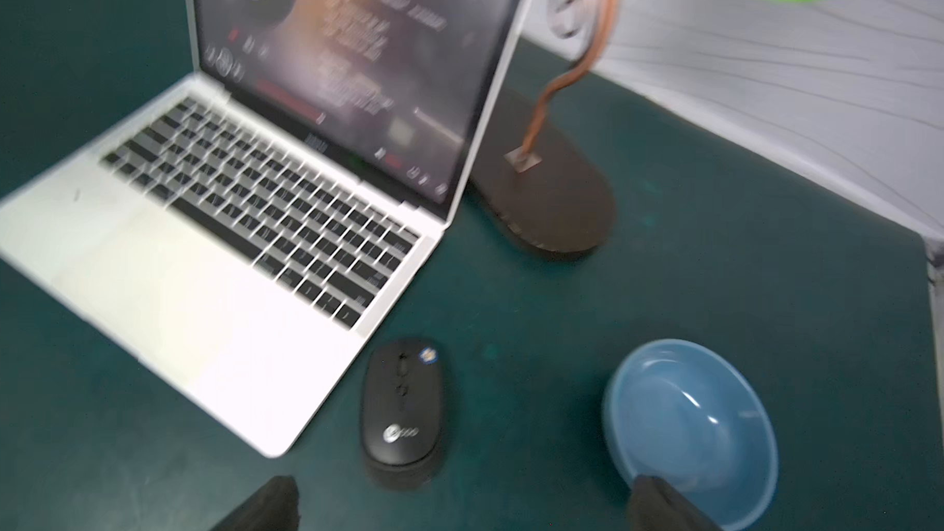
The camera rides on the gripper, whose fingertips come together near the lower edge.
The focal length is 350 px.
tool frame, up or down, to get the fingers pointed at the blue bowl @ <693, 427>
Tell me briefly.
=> Move down.
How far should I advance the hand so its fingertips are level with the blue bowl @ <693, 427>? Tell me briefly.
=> The blue bowl @ <693, 427> is 14.8 centimeters ahead.
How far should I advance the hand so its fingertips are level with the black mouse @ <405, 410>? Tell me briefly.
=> The black mouse @ <405, 410> is 12.0 centimeters ahead.
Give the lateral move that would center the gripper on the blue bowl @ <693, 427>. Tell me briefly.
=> Close to 19.0 centimeters right.
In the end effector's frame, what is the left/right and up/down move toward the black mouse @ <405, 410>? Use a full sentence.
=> It's 3.6 centimeters left and 8.2 centimeters down in the gripper's frame.
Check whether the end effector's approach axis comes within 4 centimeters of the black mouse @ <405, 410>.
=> no
